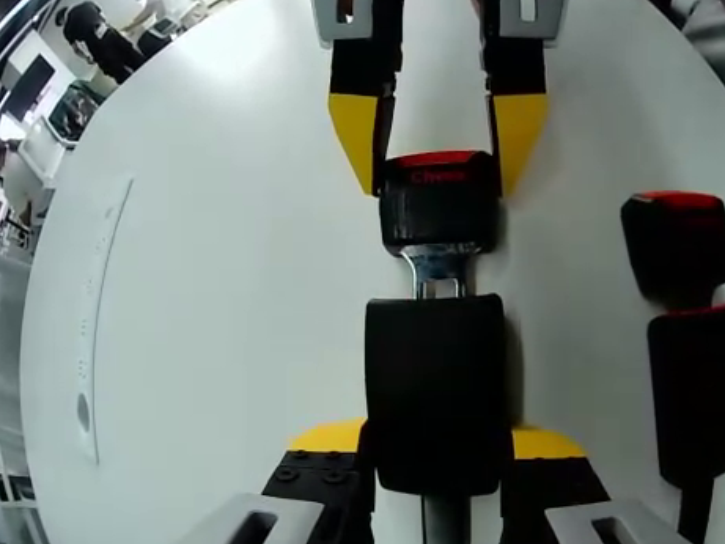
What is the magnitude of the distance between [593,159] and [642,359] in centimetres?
10.4

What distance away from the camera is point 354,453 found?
8.5 centimetres

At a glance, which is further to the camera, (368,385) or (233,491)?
(233,491)

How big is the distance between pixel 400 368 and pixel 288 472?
0.169ft

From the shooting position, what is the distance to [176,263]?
217 mm

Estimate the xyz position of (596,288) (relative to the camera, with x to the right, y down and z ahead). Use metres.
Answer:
(0.100, 0.008, 0.118)

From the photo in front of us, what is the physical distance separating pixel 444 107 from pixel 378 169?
0.07m

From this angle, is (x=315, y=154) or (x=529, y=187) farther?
(x=315, y=154)

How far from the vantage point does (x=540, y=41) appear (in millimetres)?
88

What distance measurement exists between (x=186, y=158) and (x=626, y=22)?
1.311ft

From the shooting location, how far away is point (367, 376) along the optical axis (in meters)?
0.11

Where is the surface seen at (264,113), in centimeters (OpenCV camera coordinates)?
(-8.1, -12.0, 23.2)

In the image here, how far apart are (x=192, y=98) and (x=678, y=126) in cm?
43.8

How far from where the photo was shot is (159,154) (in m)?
0.28

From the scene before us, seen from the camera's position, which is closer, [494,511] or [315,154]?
[494,511]

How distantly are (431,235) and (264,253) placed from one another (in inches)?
3.97

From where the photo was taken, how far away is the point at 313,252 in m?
0.17

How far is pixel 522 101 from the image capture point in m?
0.10

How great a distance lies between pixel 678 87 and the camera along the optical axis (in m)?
0.12

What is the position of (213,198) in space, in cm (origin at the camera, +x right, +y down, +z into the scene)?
(-11.0, -5.0, 22.1)

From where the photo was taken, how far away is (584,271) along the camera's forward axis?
0.402ft
